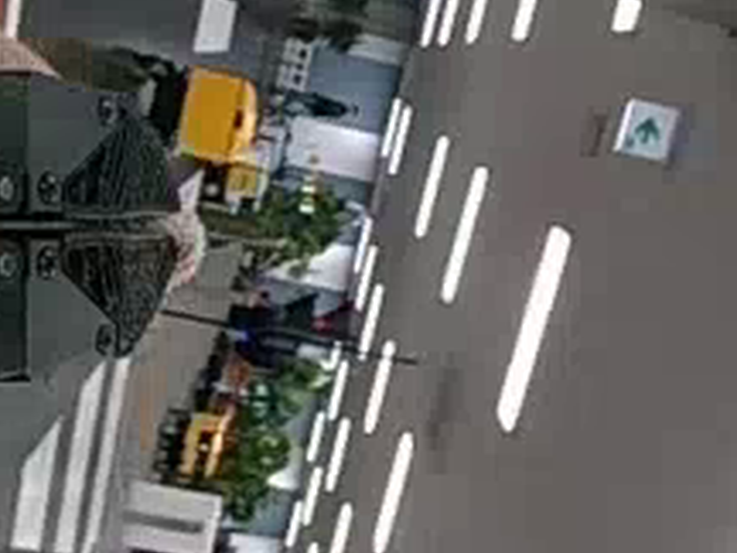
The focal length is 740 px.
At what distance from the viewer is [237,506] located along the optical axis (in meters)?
10.746

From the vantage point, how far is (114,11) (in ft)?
13.283

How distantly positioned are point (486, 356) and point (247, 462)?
6.343m

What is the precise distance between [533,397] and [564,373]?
0.396 m

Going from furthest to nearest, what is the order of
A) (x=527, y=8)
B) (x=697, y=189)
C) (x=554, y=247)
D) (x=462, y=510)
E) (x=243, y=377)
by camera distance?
(x=243, y=377), (x=527, y=8), (x=462, y=510), (x=554, y=247), (x=697, y=189)

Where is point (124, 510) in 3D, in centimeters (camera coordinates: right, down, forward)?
(-236.4, 227.4, 759.5)

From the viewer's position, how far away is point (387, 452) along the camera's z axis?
8502mm

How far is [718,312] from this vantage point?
2556 millimetres

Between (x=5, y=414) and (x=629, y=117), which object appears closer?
(x=629, y=117)

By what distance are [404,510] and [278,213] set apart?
416.8 cm

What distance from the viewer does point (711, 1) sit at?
236.4 cm

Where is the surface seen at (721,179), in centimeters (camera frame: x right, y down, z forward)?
(134.5, -36.9, 268.9)

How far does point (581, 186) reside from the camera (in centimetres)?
413.9

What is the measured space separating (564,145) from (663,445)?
235.8 centimetres

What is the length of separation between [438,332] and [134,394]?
9.574 feet

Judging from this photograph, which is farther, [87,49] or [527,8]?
[527,8]

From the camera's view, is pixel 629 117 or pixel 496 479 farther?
pixel 496 479

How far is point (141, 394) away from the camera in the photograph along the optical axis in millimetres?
7502

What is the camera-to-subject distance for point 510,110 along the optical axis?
6194mm

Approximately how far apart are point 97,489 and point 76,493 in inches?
30.04

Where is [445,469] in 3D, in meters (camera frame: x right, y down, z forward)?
(0.607, 1.479, 5.783)

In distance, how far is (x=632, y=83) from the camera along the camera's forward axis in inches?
145.09

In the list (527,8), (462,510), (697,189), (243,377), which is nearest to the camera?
(697,189)
